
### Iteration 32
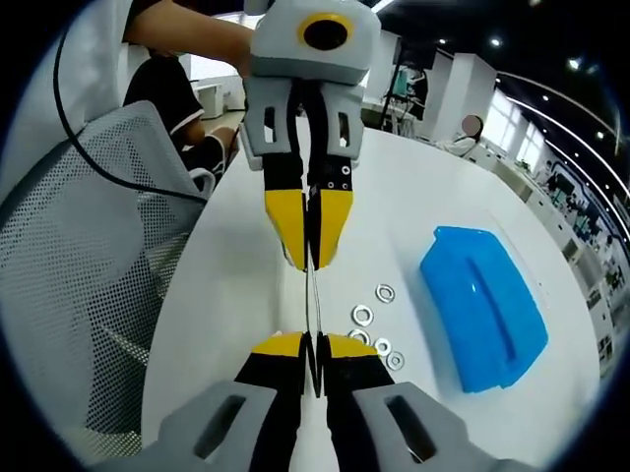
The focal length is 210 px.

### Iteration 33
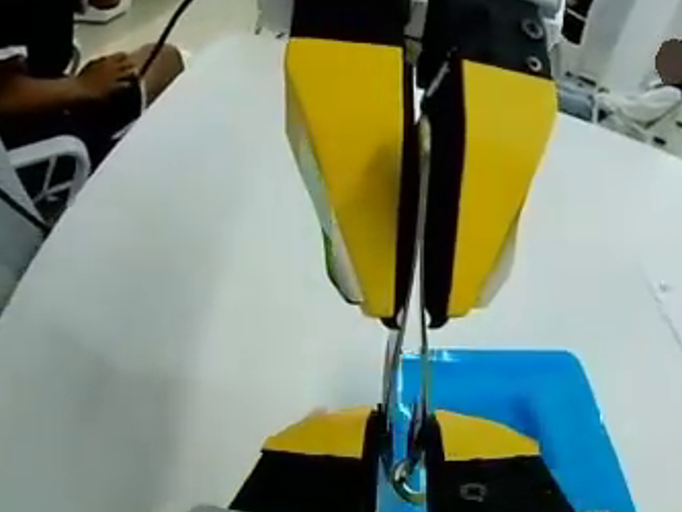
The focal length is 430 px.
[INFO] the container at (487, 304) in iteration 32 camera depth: 18 cm
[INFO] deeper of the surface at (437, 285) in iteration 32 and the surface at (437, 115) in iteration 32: The surface at (437, 115) in iteration 32
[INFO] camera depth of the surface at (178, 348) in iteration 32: 11 cm
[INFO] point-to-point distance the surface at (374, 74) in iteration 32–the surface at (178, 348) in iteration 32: 420 cm
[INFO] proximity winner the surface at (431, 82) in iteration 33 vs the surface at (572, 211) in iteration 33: The surface at (431, 82) in iteration 33
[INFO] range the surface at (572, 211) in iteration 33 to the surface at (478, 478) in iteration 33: 47 cm
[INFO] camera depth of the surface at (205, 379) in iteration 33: 24 cm
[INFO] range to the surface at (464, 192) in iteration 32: 42 cm
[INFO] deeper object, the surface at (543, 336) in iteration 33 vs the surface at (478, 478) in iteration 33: The surface at (543, 336) in iteration 33
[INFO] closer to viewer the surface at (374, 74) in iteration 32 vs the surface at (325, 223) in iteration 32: The surface at (325, 223) in iteration 32
